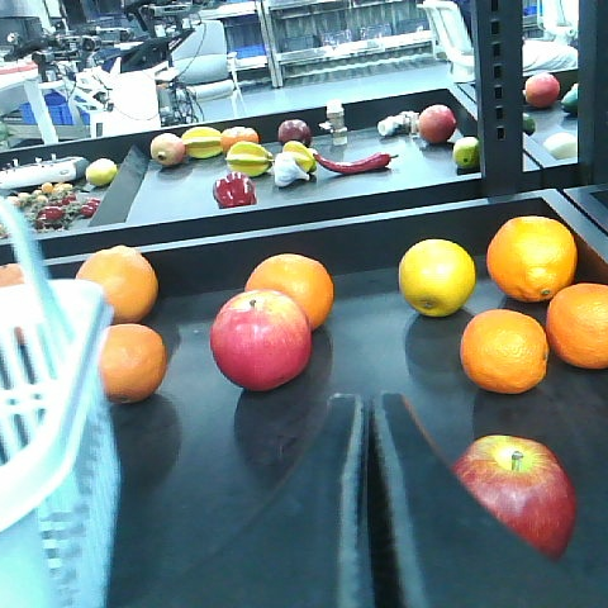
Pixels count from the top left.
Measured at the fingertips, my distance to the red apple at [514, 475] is 269 millimeters.
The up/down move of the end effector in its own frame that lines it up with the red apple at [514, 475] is 160 millimeters down.
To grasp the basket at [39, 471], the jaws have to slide left.
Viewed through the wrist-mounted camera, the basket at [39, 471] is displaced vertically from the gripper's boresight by 82 millimeters down.
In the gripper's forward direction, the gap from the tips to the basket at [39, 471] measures 102 millimeters.
